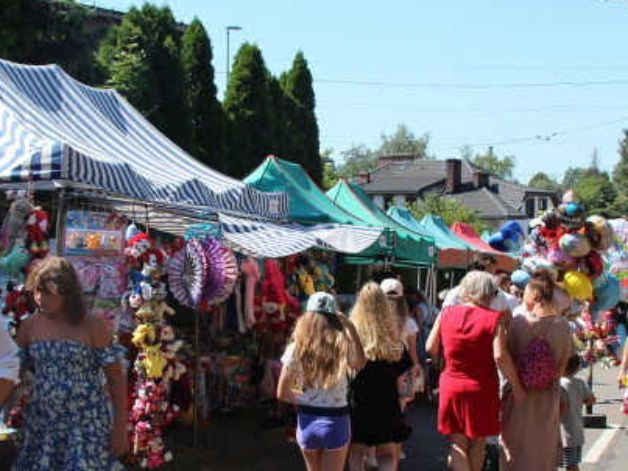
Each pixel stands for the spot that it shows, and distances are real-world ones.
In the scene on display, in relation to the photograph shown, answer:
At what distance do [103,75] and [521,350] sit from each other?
17.6 m

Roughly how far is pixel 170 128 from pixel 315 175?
33.1ft

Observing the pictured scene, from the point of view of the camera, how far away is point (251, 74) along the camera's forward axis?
2968cm

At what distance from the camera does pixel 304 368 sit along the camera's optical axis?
695 centimetres

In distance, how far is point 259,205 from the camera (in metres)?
12.7

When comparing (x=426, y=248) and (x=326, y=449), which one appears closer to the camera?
(x=326, y=449)

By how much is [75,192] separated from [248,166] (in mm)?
20282

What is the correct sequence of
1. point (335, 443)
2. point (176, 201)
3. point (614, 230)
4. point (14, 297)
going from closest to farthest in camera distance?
point (335, 443) < point (14, 297) < point (176, 201) < point (614, 230)

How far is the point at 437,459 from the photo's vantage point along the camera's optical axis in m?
11.7

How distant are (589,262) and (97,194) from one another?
215 inches

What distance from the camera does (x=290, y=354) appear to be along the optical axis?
7.06 metres

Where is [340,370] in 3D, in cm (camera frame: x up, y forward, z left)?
(-85, 691, -17)

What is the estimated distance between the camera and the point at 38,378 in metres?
5.65

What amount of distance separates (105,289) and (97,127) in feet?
9.68

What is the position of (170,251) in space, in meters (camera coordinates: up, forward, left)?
(-0.15, 9.91, 1.29)

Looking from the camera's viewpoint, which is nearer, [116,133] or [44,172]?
[44,172]

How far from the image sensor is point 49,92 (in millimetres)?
11313

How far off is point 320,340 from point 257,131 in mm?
23183

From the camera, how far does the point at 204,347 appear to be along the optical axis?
13.1 metres

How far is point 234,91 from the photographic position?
96.8 ft

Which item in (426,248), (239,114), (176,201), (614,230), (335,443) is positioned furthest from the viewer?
(239,114)

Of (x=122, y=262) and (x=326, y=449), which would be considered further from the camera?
(x=122, y=262)

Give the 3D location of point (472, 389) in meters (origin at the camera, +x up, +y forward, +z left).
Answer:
(-1.14, 8.14, -1.18)
